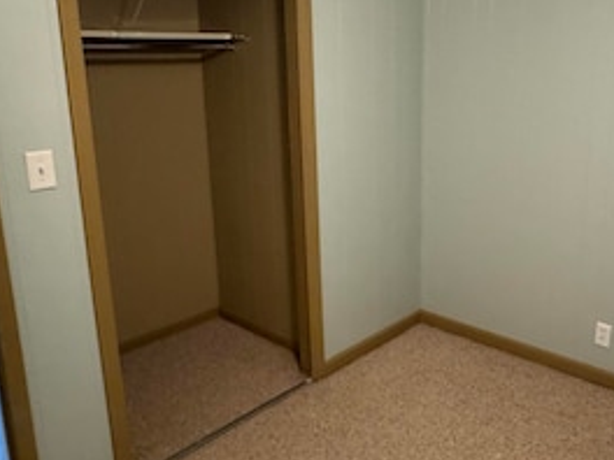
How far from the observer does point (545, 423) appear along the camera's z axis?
240cm

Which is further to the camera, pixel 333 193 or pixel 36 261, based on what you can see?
pixel 333 193

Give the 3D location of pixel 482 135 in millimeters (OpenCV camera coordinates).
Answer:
(891, -475, 2747)

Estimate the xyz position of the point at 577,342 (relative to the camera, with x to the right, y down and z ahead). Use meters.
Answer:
(1.33, 0.55, 2.65)

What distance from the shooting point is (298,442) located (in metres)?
2.52

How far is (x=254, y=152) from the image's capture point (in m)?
3.18

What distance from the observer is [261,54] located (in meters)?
2.91

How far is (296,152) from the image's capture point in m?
2.64

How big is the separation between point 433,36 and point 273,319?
1.76m

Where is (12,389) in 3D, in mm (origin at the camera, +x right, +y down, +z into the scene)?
(-839, 464, 2062)

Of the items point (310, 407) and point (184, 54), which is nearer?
point (310, 407)

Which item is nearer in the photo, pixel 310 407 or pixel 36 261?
pixel 36 261

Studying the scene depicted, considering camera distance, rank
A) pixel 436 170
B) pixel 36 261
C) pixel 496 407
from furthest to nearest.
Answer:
pixel 436 170 → pixel 496 407 → pixel 36 261

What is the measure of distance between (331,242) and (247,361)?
0.83m

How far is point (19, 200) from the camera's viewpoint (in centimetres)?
196

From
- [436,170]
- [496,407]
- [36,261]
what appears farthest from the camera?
[436,170]

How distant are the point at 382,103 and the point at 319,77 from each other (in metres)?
0.41

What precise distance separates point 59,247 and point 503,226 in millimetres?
1892

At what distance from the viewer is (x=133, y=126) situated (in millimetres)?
3267

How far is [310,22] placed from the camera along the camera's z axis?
96.5 inches

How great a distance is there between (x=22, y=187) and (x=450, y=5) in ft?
6.36

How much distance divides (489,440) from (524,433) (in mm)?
157

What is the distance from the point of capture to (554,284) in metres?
2.66
